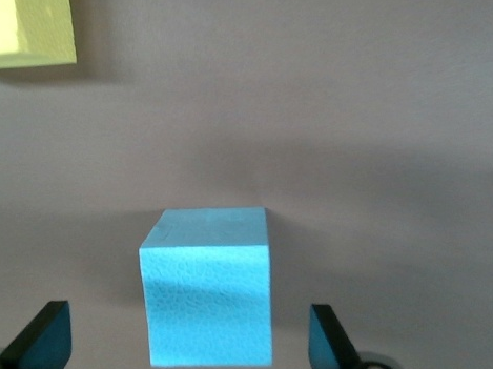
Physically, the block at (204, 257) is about 3.2 inches in length.
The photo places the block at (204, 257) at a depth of 7.1 inches.
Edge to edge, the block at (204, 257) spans 2.2 inches.
